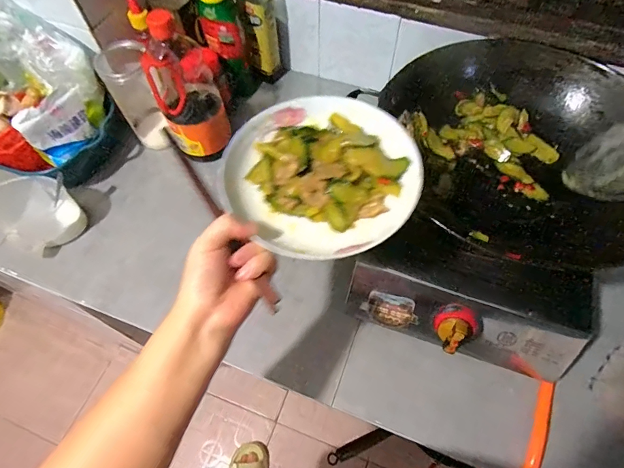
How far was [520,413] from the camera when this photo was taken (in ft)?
1.635

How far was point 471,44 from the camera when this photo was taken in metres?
0.544

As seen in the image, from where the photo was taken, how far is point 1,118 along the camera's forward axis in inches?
24.65

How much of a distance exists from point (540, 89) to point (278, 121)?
1.251 ft

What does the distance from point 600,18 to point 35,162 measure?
93.5cm

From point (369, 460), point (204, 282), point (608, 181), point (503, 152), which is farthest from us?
point (369, 460)

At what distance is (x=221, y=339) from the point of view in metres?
0.336

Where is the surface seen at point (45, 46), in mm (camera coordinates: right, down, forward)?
(-393, -277, 578)

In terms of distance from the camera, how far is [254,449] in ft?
3.747

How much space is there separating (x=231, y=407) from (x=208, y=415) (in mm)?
68

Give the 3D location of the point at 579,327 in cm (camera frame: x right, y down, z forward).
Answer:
(31.4, 11.0, 44.6)

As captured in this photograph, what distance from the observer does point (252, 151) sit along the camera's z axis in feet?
1.357

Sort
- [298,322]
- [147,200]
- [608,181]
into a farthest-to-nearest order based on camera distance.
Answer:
[147,200] → [298,322] → [608,181]

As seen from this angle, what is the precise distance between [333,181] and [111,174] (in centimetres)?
51.6

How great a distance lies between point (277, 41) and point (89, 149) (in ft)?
1.285

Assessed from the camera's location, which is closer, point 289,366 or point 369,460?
point 289,366

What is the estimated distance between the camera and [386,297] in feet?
1.659

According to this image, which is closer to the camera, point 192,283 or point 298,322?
point 192,283

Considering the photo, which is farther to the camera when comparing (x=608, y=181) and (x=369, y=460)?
(x=369, y=460)

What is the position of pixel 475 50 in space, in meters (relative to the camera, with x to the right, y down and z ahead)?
(0.235, -0.262, 0.546)

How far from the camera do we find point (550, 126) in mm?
528

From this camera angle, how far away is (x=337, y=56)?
2.462 ft

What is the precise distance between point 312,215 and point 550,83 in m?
0.408
